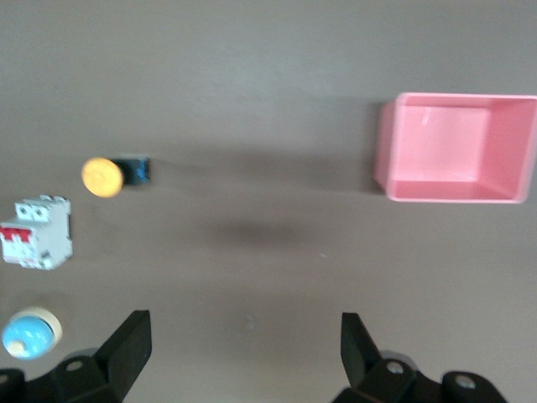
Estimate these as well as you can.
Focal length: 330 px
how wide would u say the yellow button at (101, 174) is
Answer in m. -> 0.040 metres
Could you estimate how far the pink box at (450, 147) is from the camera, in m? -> 0.396 metres
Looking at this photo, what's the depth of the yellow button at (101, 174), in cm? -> 31.7 centimetres
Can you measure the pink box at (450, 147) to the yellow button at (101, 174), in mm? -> 396 millimetres
